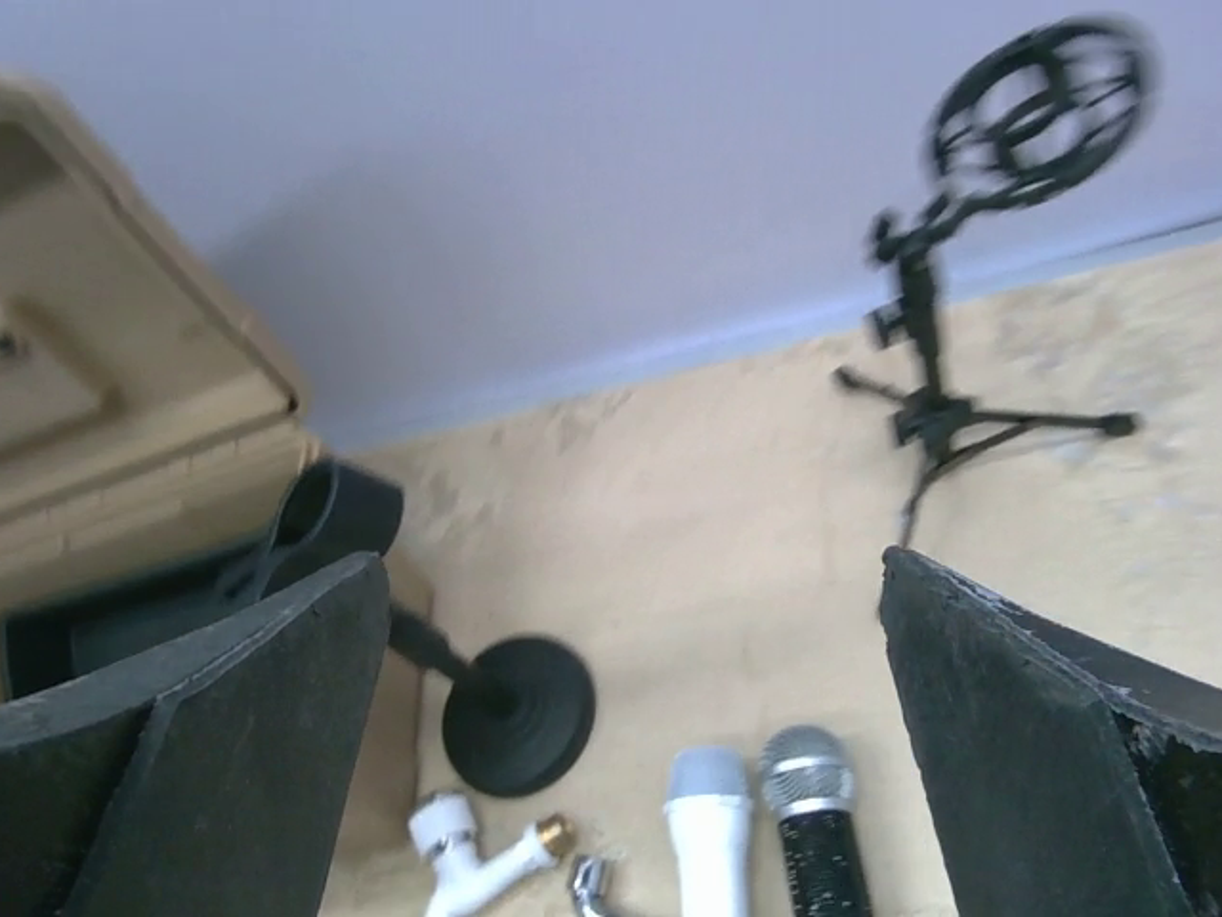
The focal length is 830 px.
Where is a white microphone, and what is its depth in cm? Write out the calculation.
Position in the image: (707, 801)
Edge pixels: (671, 831), (749, 831)
Span in pixels = 749 − 671 = 78 px
True span ≈ 4.1 cm
Distance = focal length × true span ÷ span in pixels = 830 × 4.1 ÷ 78 = 43.6 cm
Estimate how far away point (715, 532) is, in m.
0.586
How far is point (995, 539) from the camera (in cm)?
50.6
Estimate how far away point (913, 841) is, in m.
0.430
